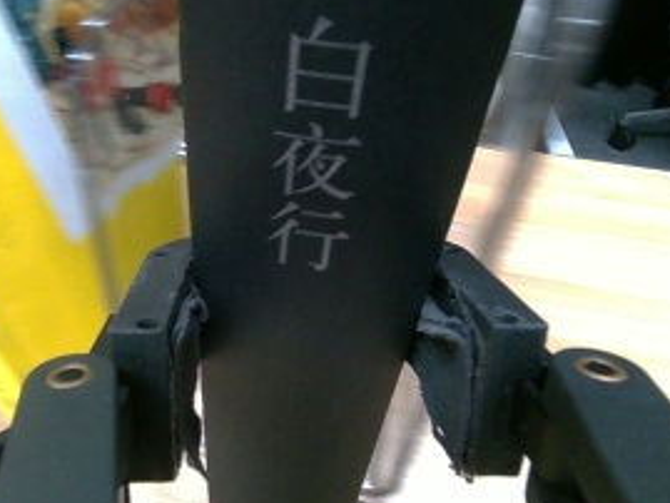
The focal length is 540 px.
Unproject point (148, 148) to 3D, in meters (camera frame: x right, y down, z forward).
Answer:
(-0.066, -0.037, 0.185)

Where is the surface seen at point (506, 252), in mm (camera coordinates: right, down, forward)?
(75, 0, 253)

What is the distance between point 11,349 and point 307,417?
9.5 centimetres

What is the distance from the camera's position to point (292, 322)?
0.08m

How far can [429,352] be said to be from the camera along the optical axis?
88 millimetres

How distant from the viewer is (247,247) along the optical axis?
7.2cm

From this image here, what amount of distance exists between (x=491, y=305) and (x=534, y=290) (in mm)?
169

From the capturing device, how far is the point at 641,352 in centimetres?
21.8

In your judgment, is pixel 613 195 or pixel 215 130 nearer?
pixel 215 130

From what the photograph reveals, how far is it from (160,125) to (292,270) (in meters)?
0.14

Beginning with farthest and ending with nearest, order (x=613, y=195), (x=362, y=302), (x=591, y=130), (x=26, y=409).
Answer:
(x=591, y=130) → (x=613, y=195) → (x=362, y=302) → (x=26, y=409)

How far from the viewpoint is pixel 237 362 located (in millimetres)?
85

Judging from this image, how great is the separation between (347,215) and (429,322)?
0.089 feet

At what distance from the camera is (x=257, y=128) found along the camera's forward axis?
0.205 ft

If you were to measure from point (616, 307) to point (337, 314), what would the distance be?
0.635 ft

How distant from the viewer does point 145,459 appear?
0.07 metres

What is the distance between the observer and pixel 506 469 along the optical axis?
81 mm

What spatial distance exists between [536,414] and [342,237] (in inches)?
1.31

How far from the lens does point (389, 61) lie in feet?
0.19

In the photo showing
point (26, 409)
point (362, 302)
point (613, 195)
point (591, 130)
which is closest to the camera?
point (26, 409)

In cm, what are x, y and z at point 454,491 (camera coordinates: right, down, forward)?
(3.4, 7.1, 16.6)

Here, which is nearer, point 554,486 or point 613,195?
point 554,486

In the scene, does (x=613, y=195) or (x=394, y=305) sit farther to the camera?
(x=613, y=195)
